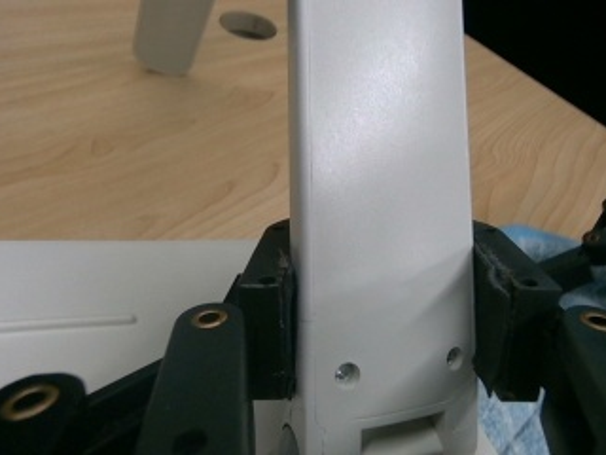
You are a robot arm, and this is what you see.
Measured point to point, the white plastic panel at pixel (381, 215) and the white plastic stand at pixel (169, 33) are 233 mm apart.
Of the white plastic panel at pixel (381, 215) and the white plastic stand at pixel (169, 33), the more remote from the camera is the white plastic stand.
